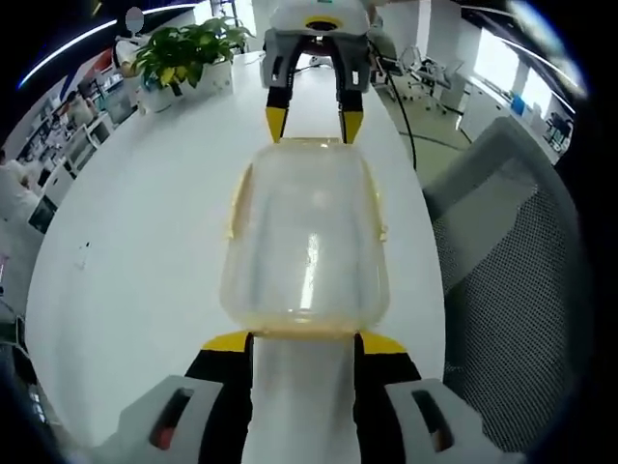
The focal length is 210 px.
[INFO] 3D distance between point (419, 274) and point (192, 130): 521 mm.
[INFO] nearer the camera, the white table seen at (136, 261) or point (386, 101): The white table seen at (136, 261).
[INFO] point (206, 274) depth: 204 mm.
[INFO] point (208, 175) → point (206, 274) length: 166 mm.
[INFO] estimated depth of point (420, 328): 168 mm.
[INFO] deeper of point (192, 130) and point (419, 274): Point (192, 130).
